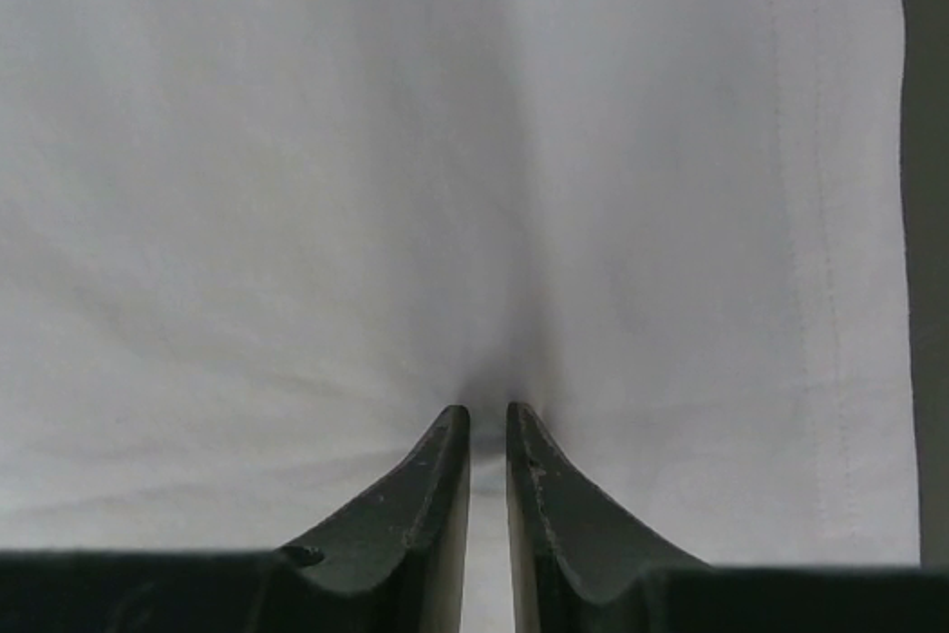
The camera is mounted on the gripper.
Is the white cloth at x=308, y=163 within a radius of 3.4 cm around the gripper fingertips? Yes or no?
no
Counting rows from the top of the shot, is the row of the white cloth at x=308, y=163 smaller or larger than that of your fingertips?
smaller
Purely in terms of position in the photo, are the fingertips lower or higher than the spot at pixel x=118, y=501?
higher
